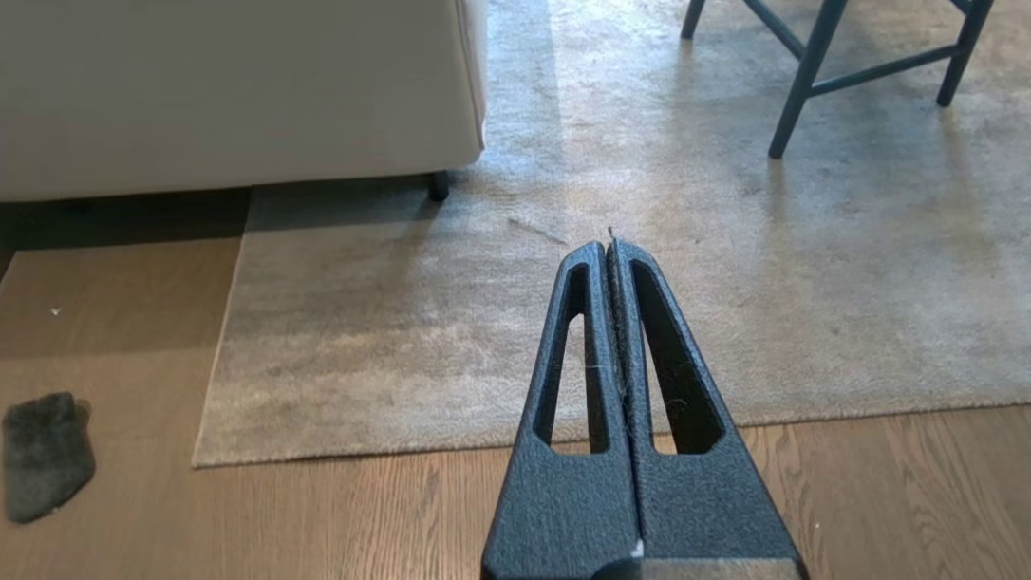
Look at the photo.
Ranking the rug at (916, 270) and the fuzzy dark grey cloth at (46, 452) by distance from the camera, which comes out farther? The rug
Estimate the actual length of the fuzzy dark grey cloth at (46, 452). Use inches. ~6.1 in
